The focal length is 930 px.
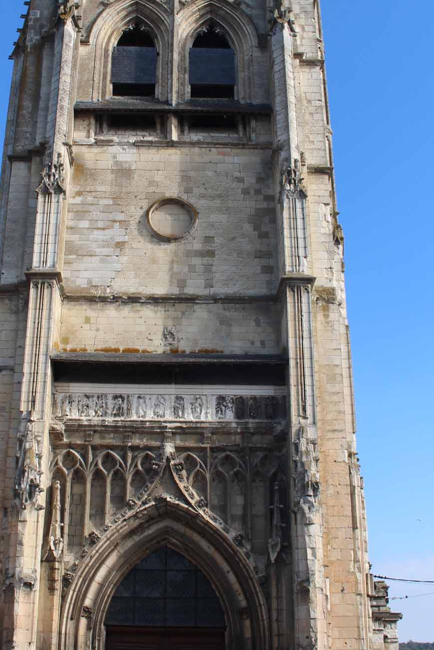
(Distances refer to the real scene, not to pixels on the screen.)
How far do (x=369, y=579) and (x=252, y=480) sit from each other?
151 inches

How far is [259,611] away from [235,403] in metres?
3.52

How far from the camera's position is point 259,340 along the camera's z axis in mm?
17496

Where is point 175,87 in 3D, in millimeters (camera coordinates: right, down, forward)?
(-884, -5092, 19918)

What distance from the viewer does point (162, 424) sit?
16.2 m

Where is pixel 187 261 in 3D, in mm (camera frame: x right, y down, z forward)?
(-574, -1234, 18197)

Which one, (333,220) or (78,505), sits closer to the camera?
(78,505)

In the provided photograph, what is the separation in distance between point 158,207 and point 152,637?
8193 mm

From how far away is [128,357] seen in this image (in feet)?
54.1

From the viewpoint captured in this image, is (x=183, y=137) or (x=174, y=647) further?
(x=183, y=137)

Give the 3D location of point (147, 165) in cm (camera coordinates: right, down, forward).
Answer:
(-142, -327, 1904)

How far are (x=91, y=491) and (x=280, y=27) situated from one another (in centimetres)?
1042

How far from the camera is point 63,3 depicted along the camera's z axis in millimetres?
19400

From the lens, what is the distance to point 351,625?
15.1 m

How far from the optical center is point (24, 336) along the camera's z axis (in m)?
16.6

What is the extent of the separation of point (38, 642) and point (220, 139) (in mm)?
10495

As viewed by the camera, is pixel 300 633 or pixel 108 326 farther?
pixel 108 326

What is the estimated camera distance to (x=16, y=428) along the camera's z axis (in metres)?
15.9

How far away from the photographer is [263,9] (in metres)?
21.0

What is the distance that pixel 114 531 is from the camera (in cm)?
1548

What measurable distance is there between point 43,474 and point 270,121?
9.02 m
